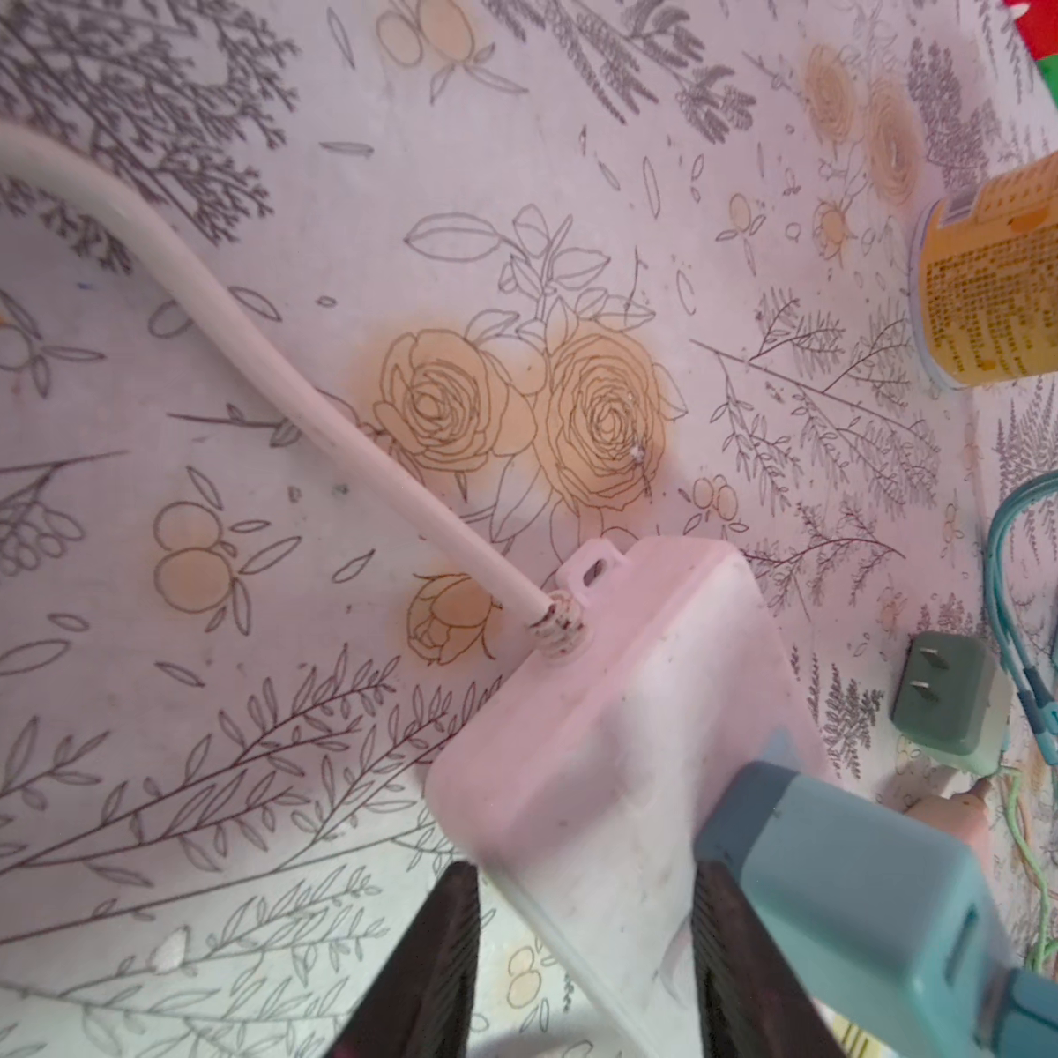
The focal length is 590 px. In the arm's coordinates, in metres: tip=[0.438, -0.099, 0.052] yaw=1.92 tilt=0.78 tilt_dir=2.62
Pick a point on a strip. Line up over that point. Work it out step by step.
Strip: pixel (620, 697)
Where the gripper would land: (553, 874)
Offset right in the picture ~ 0.014 m
Offset up in the picture ~ 0.026 m
Picture right, in the arm's axes = (cos(yaw), sin(yaw)) = (cos(1.92), sin(1.92)) = (-0.342, 0.940)
Picture up, in the arm's axes = (-sin(yaw), cos(yaw)) = (-0.940, -0.342)
Move = offset right * picture right + offset up * picture up = 0.014 * (-0.342, 0.940) + 0.026 * (-0.940, -0.342) = (-0.029, 0.004) m
New position = tip + move = (0.438, -0.099) + (-0.029, 0.004) = (0.409, -0.095) m
Length of the move = sqrt((-0.029)**2 + 0.004**2) = 0.029 m
Lined up before moving (within 0.02 m)? 0.029 >= 0.02, so no
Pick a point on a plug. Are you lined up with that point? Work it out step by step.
Plug: pixel (849, 879)
Where the gripper would land: (553, 874)
Offset right in the picture ~ 0.040 m
Offset up in the picture ~ -0.001 m
Picture right, in the arm's axes = (cos(yaw), sin(yaw)) = (cos(1.92), sin(1.92)) = (-0.342, 0.940)
Picture up, in the arm's axes = (-sin(yaw), cos(yaw)) = (-0.940, -0.342)
Move = offset right * picture right + offset up * picture up = 0.040 * (-0.342, 0.940) + (-0.001) * (-0.940, -0.342) = (-0.013, 0.038) m
New position = tip + move = (0.438, -0.099) + (-0.013, 0.038) = (0.425, -0.061) m
Length of the move = sqrt((-0.013)**2 + 0.038**2) = 0.040 m
Lined up (within 0.02 m)? 0.040 >= 0.02, so no
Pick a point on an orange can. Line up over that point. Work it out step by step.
Orange can: pixel (1023, 266)
Where the gripper would land: (553, 874)
Offset right in the picture ~ 0.185 m
Offset up in the picture ~ 0.143 m
Picture right, in the arm's axes = (cos(yaw), sin(yaw)) = (cos(1.92), sin(1.92)) = (-0.342, 0.940)
Picture up, in the arm's axes = (-sin(yaw), cos(yaw)) = (-0.940, -0.342)
Move = offset right * picture right + offset up * picture up = 0.185 * (-0.342, 0.940) + 0.143 * (-0.940, -0.342) = (-0.198, 0.125) m
New position = tip + move = (0.438, -0.099) + (-0.198, 0.125) = (0.240, 0.026) m
Length of the move = sqrt((-0.198)**2 + 0.125**2) = 0.234 m
Lined up before moving (within 0.02 m)? 0.234 >= 0.02, so no
